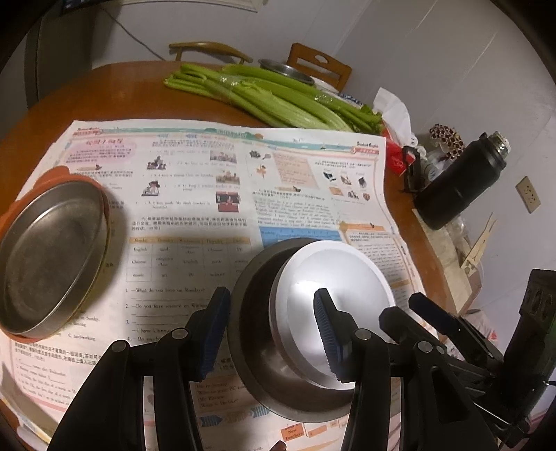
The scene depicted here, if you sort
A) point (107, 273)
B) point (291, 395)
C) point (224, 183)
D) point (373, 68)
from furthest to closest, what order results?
point (373, 68) → point (224, 183) → point (107, 273) → point (291, 395)

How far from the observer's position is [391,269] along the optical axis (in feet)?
0.87

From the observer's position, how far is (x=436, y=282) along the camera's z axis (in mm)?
313

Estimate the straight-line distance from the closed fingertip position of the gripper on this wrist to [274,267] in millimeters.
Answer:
23

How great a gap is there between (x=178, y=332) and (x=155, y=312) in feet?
0.27

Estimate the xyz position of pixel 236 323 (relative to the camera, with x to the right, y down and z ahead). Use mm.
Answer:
(-23, 52, 120)

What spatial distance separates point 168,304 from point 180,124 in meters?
0.25

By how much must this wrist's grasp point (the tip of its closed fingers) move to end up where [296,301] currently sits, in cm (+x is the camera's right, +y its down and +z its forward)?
(1.7, 1.5, 3.2)

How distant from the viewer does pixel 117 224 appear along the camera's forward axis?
0.16 m

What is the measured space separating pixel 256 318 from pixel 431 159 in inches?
33.87

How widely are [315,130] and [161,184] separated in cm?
25.2

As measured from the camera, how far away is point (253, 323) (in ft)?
0.41

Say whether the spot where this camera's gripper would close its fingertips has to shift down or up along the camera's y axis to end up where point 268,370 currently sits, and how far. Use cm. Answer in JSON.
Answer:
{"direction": "down", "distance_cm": 4.8}

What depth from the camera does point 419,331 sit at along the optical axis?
0.325 ft

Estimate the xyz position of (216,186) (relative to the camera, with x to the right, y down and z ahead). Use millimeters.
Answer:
(-63, -56, 224)

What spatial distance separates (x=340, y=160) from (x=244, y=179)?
0.615ft

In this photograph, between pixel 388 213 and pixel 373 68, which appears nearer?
pixel 388 213

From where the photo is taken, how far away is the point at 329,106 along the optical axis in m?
0.37

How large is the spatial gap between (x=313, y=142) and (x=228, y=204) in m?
0.20

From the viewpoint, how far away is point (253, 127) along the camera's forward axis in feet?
1.06

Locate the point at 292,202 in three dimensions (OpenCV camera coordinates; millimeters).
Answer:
(21, -42, 258)

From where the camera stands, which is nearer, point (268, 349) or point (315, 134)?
point (268, 349)

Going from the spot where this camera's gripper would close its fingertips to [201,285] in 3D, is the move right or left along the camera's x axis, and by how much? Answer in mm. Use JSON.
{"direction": "left", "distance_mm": 59}

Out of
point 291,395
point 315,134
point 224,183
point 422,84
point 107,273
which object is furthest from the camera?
point 422,84

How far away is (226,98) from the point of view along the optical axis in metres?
0.33

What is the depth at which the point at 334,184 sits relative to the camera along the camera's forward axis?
32.0cm

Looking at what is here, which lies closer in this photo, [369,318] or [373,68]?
[369,318]
